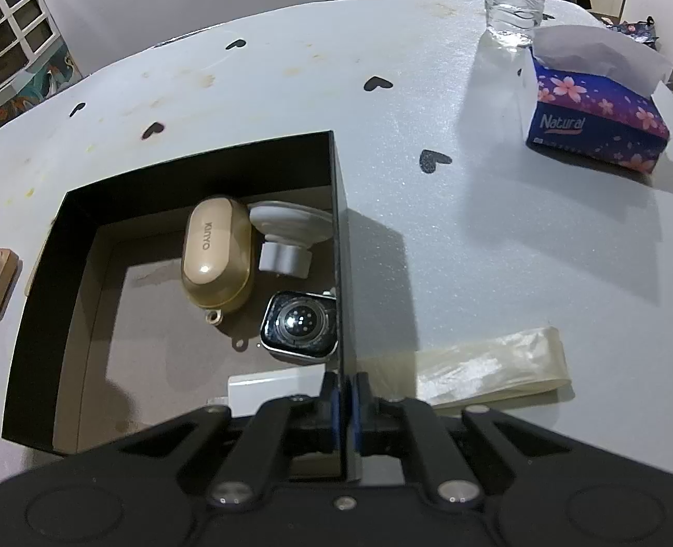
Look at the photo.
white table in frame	yep
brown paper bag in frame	nope
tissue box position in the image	(595, 118)
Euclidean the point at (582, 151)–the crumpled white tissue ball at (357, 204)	not visible
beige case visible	yep
